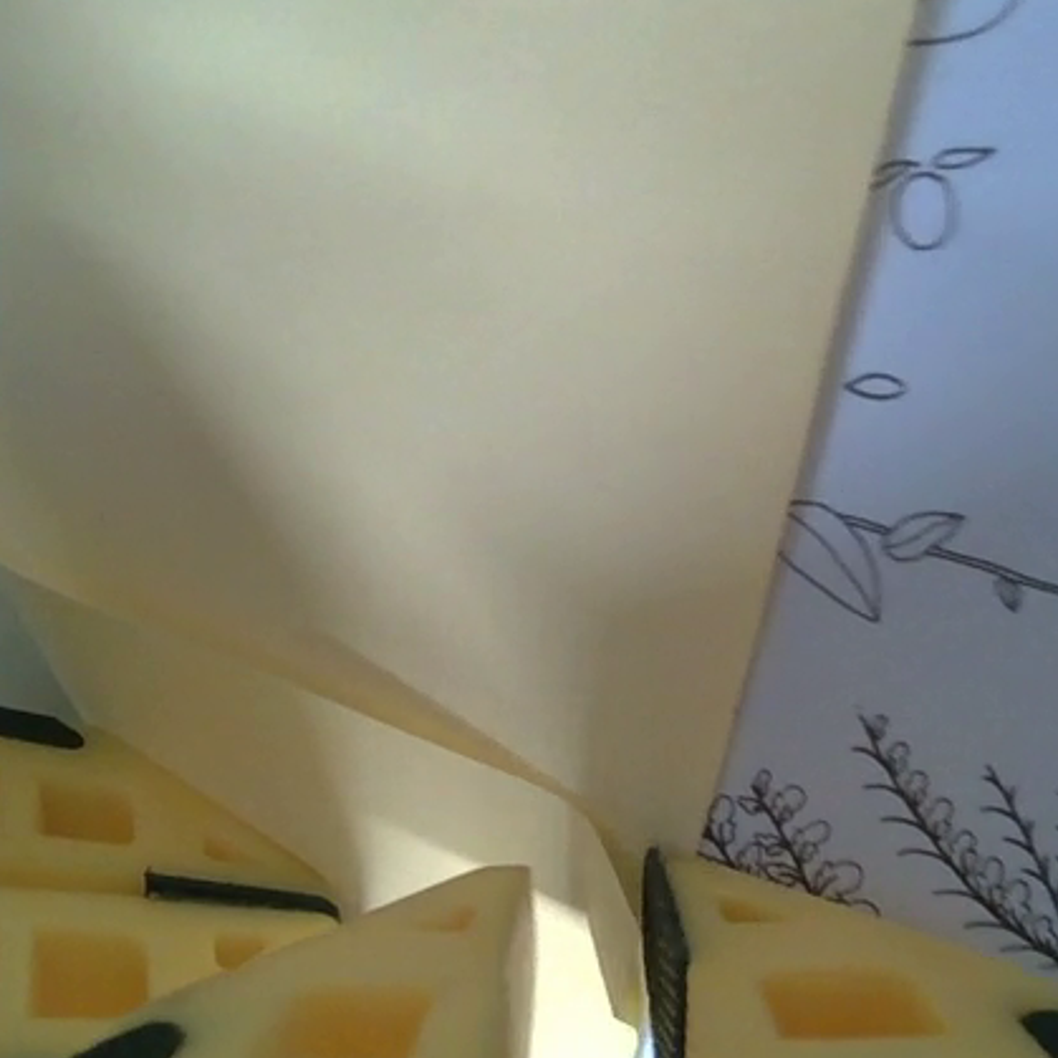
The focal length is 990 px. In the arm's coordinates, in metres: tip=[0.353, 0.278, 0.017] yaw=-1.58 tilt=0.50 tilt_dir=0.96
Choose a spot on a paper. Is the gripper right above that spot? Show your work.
Paper: at (430, 306)
Spot straight below the gripper: (612, 889)
Gap right in the picture ≈ -0.018 m
Gap up in the picture ≈ 0.056 m
Picture right, in the arm's axes = (cos(yaw), sin(yaw)) = (cos(-1.58), sin(-1.58)) = (-0.009, -1.000)
Picture up, in the arm's axes = (-sin(yaw), cos(yaw)) = (1.000, -0.009)
Move = gap right · picture right + gap up · picture up = -0.018 · (-0.009, -1.000) + 0.056 · (1.000, -0.009) = (0.056, 0.017) m
New position = tip + move = (0.353, 0.278) + (0.056, 0.017) = (0.409, 0.295) m
Length of the move = √(0.056² + 0.017²) = 0.059 m
Lined up (within 0.02 m)? 0.059 ≥ 0.02, so no
